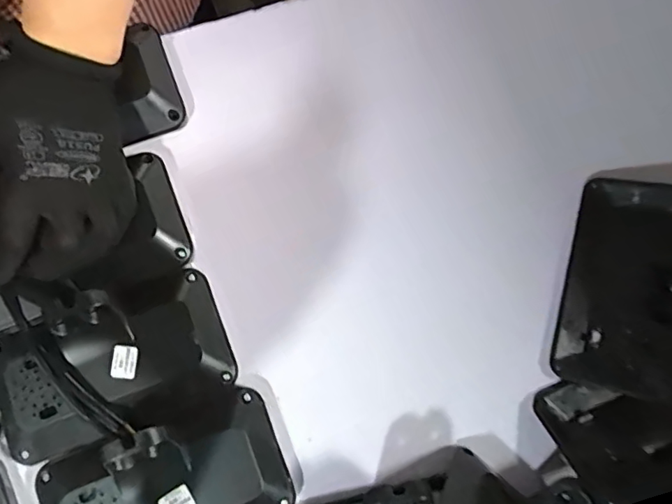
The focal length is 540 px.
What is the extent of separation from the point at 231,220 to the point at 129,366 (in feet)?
0.43

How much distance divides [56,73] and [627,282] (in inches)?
16.67

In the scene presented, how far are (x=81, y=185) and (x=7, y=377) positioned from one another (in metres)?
0.14

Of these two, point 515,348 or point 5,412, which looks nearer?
point 5,412

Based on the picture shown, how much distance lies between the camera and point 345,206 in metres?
0.45

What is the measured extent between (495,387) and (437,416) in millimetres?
48

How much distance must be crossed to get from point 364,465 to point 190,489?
122 millimetres

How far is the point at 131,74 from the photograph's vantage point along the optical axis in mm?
381

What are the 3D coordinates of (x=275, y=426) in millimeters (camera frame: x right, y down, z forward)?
(-43, 123, 377)

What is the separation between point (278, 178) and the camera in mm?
443

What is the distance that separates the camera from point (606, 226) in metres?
0.43

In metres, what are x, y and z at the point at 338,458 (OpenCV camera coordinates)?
(0.002, 0.147, 0.384)

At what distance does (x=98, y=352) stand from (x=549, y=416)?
1.044ft

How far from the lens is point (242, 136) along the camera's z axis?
0.44 meters

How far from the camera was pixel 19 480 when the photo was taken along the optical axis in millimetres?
362

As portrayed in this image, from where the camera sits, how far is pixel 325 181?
45.4 centimetres

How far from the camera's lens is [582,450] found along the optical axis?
387 mm

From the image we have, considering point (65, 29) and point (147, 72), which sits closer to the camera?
point (65, 29)

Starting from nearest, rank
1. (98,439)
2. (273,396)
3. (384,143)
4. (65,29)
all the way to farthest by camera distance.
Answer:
(65,29) < (98,439) < (273,396) < (384,143)

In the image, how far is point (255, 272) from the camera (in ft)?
1.35

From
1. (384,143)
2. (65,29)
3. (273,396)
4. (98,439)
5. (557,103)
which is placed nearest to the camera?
(65,29)

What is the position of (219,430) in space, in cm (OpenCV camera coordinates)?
(-7.9, 12.0, 35.8)
